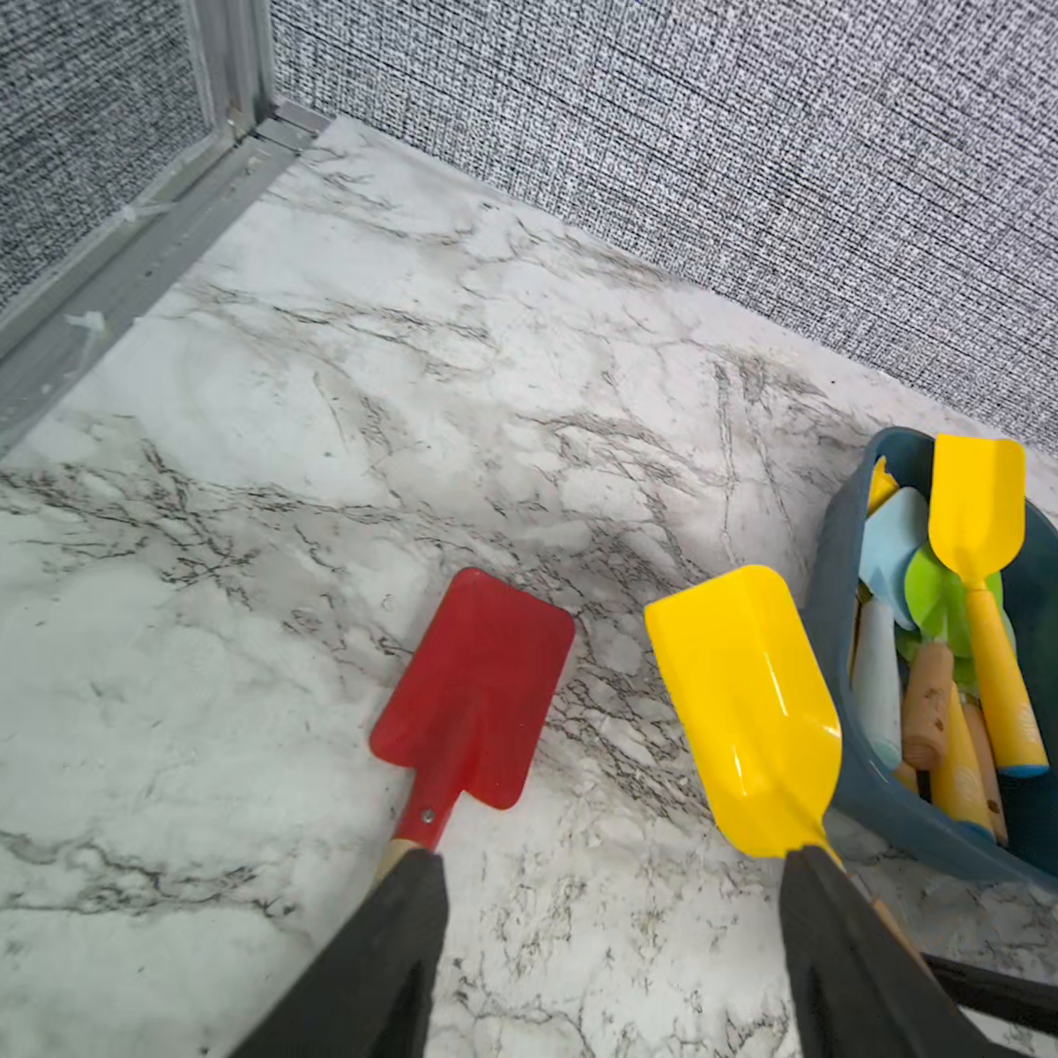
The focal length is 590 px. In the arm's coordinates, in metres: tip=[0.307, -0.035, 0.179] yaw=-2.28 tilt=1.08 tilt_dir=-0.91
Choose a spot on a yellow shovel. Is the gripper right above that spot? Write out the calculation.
Yellow shovel: at (976, 531)
Where the gripper would land: (447, 918)
Offset right in the image ≈ 0.279 m
Offset up in the image ≈ 0.188 m
Image right, in the arm's axes = (cos(yaw), sin(yaw)) = (cos(-2.28), sin(-2.28)) = (-0.651, -0.759)
Image up, in the arm's axes = (-sin(yaw), cos(yaw)) = (0.759, -0.651)
Move = offset right × image right + offset up × image up = 0.279 × (-0.651, -0.759) + 0.188 × (0.759, -0.651) = (-0.039, -0.334) m
Target = tip + move = (0.307, -0.035) + (-0.039, -0.334) = (0.268, -0.369) m
Distance to move = √((-0.039)² + (-0.334)²) = 0.336 m
Lined up (within 0.02 m)? 0.336 ≥ 0.02, so no
